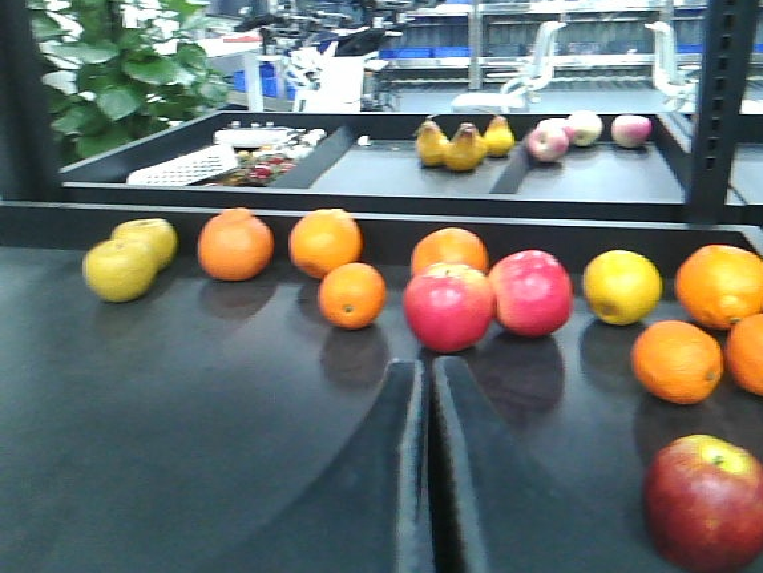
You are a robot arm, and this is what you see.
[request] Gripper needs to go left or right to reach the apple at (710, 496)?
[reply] Right
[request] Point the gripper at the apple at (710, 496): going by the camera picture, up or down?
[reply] Down
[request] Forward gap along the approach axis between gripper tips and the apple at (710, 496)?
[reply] Approximately 0.211 metres
